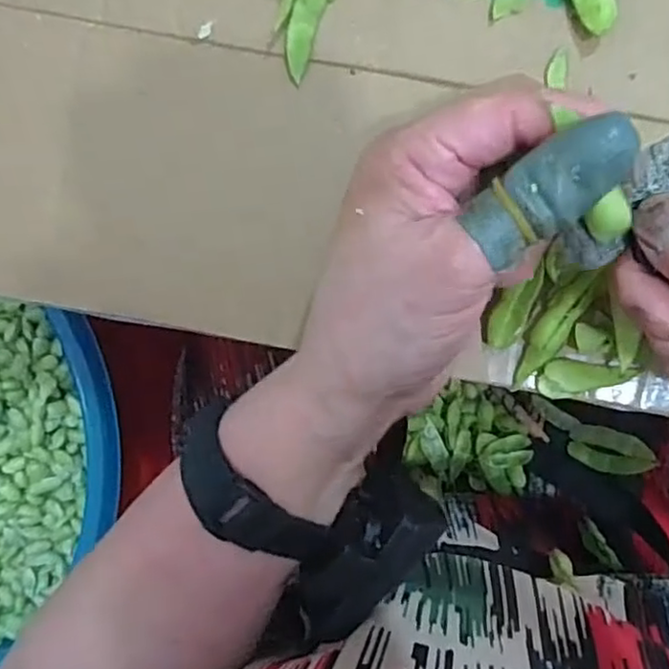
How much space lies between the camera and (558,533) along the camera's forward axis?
41.5 centimetres

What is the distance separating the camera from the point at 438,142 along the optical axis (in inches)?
7.93

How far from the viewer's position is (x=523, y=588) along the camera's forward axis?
332mm

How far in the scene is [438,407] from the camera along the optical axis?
526 millimetres

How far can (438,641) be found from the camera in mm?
273

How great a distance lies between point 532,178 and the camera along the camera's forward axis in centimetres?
18.6

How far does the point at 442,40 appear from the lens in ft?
0.888

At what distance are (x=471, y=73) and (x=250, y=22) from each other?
9.1 centimetres

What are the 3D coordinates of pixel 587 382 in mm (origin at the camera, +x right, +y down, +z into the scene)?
(104, 20, 259)

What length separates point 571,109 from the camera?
0.187 meters

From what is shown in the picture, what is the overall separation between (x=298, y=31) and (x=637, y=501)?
36.4cm

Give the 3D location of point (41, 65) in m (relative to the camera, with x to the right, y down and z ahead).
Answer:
(-0.114, -0.107, 0.285)

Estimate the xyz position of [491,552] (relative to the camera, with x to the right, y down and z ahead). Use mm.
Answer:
(97, 132, 384)

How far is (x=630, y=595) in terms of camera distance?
340 mm
